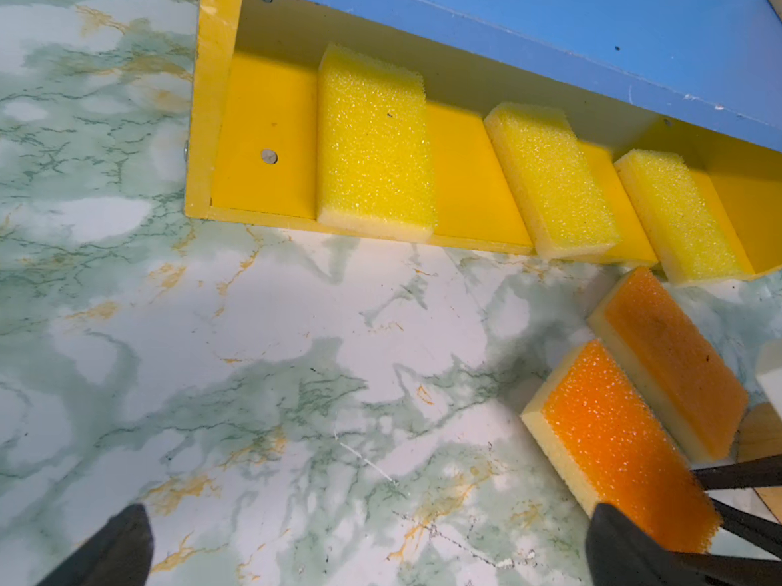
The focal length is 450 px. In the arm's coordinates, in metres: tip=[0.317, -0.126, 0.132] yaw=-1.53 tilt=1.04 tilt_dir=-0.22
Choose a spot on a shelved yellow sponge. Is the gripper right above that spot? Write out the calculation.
Shelved yellow sponge: pixel (683, 228)
Spot straight below the gripper: (248, 536)
Error right in the picture ≈ 0.323 m
Error up in the picture ≈ 0.209 m
Picture right, in the arm's axes = (cos(yaw), sin(yaw)) = (cos(-1.53), sin(-1.53)) = (0.041, -0.999)
Picture up, in the arm's axes = (-sin(yaw), cos(yaw)) = (0.999, 0.041)
Move = error right × picture right + error up × picture up = 0.323 × (0.041, -0.999) + 0.209 × (0.999, 0.041) = (0.222, -0.314) m
Goal = tip + move = (0.317, -0.126) + (0.222, -0.314) = (0.539, -0.440) m
Distance to move = √(0.222² + (-0.314)²) = 0.385 m
Lined up (within 0.02 m)? 0.385 ≥ 0.02, so no
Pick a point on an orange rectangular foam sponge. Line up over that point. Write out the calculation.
Orange rectangular foam sponge: pixel (683, 377)
Spot straight below the gripper: (248, 536)
Error right in the picture ≈ 0.285 m
Error up in the picture ≈ 0.090 m
Picture right, in the arm's axes = (cos(yaw), sin(yaw)) = (cos(-1.53), sin(-1.53)) = (0.041, -0.999)
Picture up, in the arm's axes = (-sin(yaw), cos(yaw)) = (0.999, 0.041)
Move = error right × picture right + error up × picture up = 0.285 × (0.041, -0.999) + 0.090 × (0.999, 0.041) = (0.102, -0.281) m
Goal = tip + move = (0.317, -0.126) + (0.102, -0.281) = (0.419, -0.407) m
Distance to move = √(0.102² + (-0.281)²) = 0.299 m
Lined up before moving (within 0.02 m)? 0.299 ≥ 0.02, so no
